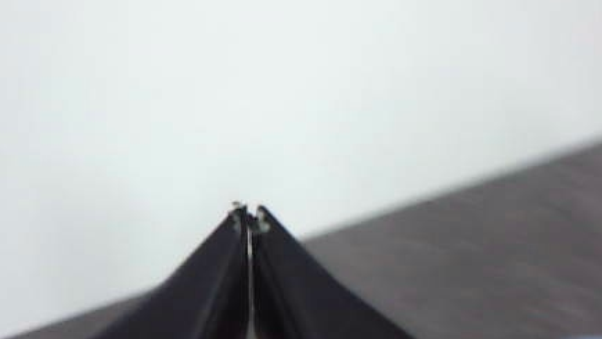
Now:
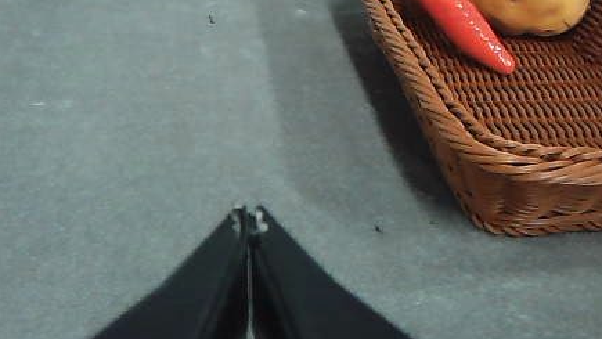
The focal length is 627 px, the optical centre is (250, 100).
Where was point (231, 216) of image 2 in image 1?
on the gripper
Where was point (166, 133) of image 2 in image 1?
out of view
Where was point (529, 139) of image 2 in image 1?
out of view
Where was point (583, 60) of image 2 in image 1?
out of view
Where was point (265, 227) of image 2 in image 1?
on the gripper
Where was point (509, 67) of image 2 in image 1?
out of view
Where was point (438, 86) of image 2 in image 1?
out of view
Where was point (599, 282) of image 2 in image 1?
out of view
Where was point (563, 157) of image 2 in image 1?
out of view
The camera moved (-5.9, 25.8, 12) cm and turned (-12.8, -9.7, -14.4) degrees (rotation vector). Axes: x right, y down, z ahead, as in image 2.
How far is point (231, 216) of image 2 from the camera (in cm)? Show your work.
In image 1: it moves with the camera, so can't triangulate
Depth ≈ 12.4 cm
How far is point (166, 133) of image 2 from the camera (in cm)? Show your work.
In image 1: out of view, so can't triangulate
Depth ≈ 36.9 cm
